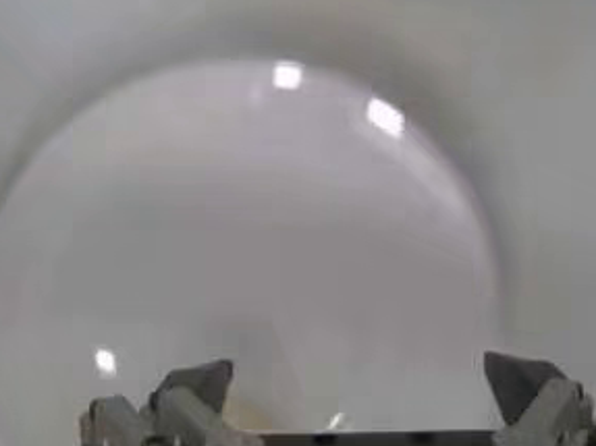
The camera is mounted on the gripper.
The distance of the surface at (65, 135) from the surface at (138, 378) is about 14.9 centimeters.
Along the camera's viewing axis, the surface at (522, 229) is 44.6 centimeters out.
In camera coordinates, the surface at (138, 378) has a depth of 41.8 centimeters.
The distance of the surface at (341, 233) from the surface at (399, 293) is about 5.3 centimeters.
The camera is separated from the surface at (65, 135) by 40.2 centimeters.
